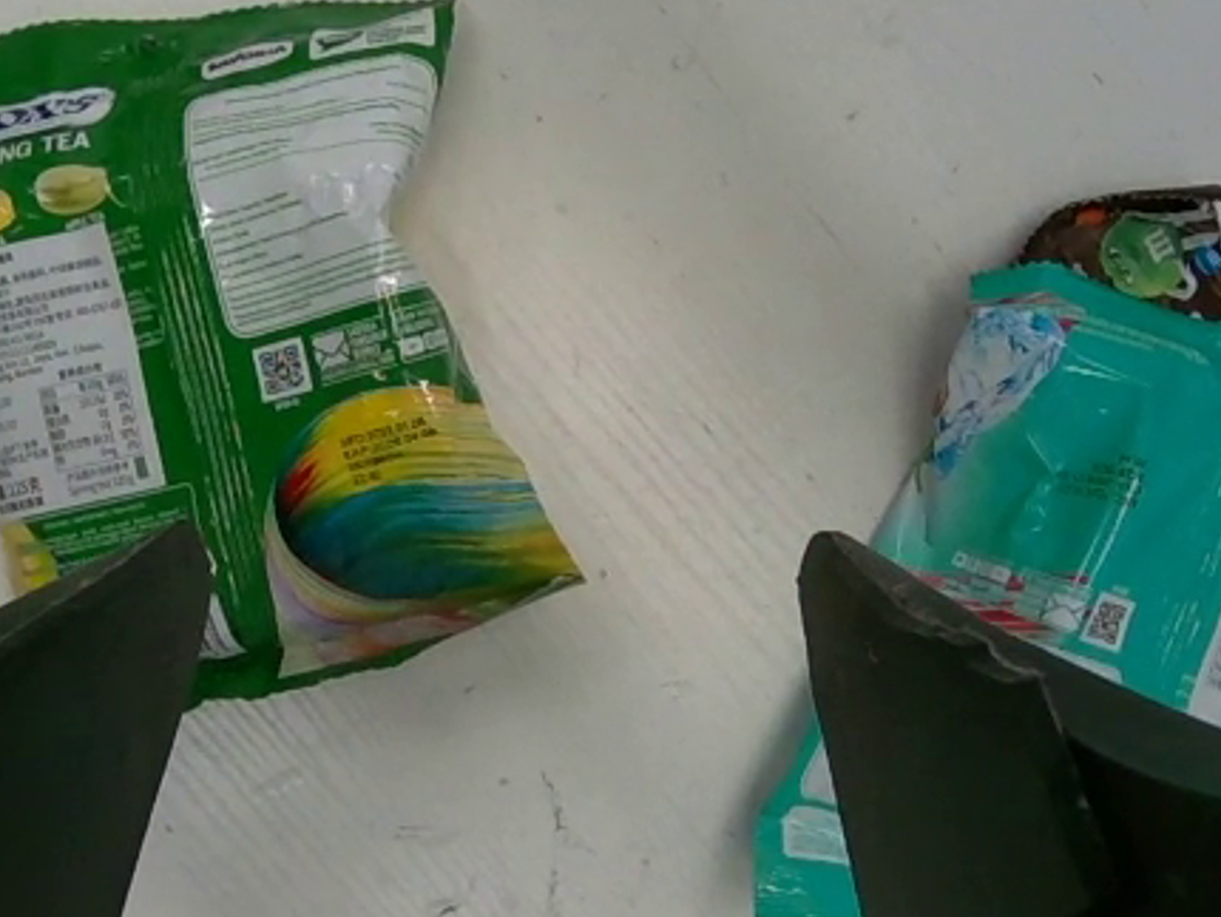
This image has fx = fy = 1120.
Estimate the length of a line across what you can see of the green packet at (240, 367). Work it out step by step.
Real span ≈ 16.1 cm
Edge pixels: (165, 22), (310, 682)
Span in the image = √((310 − 165)² + (682 − 22)²) = 676 px
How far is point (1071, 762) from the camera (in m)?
0.076
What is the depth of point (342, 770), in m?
0.271
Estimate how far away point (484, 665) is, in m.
0.274
